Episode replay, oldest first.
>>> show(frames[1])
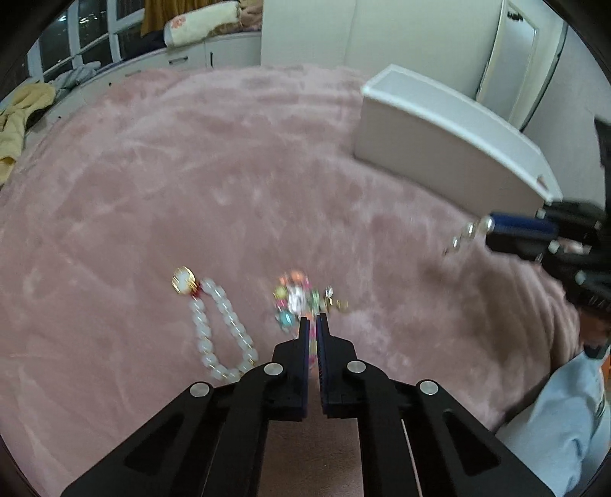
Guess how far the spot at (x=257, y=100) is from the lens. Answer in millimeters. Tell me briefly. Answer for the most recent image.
Estimated at 308 mm.
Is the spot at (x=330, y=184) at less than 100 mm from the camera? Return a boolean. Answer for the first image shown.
False
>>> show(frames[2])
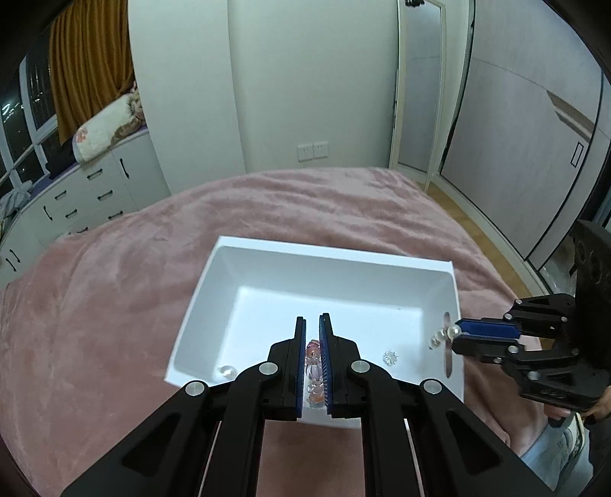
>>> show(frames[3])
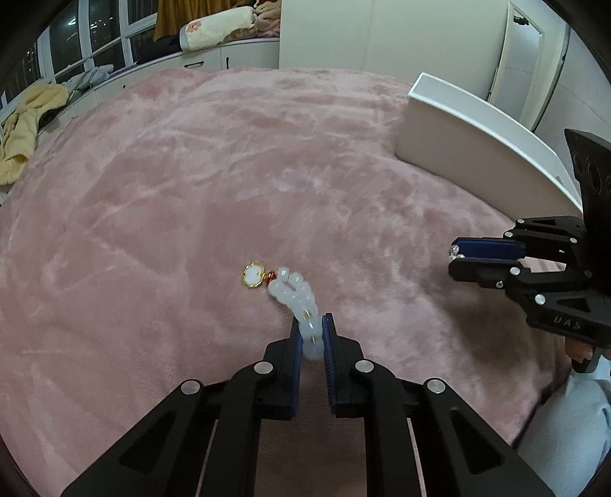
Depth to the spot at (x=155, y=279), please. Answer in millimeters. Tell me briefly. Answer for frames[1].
156 mm or so.
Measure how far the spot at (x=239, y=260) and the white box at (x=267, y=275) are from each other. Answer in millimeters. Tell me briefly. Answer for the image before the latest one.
That's roughly 43 mm.
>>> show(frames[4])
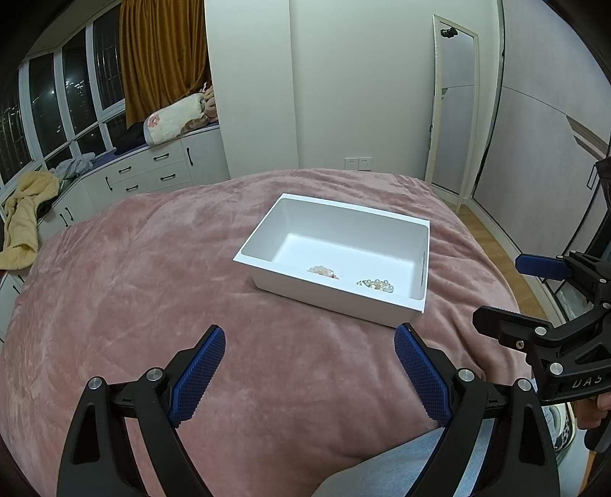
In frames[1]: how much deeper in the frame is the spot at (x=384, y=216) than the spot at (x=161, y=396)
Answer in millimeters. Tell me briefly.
Depth difference is 98 mm.
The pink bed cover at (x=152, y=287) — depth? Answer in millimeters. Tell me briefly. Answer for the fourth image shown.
Its depth is about 417 mm.
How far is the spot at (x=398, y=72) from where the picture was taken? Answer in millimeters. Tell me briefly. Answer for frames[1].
Maybe 248 mm.
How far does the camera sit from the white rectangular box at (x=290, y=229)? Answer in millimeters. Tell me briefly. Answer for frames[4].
506 mm, roughly.
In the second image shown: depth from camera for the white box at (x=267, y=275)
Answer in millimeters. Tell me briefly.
I'd say 308 mm.
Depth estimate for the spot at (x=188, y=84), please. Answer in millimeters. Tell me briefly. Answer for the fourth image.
Its depth is about 1292 mm.
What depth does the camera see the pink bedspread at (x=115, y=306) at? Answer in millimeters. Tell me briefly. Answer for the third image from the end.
The depth is 309 mm.
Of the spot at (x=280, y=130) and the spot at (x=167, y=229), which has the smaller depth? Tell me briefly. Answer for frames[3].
The spot at (x=167, y=229), I think.
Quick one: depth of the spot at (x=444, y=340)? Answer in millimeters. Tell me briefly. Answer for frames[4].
Depth: 320 mm.
